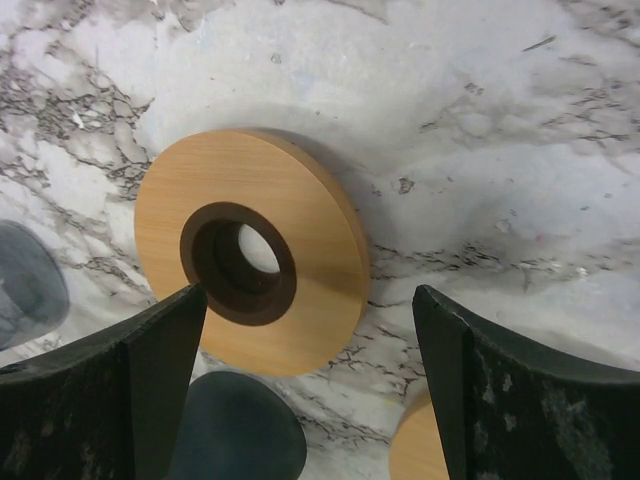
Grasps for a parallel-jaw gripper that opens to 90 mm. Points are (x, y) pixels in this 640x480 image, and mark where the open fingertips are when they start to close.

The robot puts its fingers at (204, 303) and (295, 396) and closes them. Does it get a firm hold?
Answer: No

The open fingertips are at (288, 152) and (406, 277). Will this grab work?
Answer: No

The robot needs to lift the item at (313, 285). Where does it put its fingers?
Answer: [[252, 245], [407, 306]]

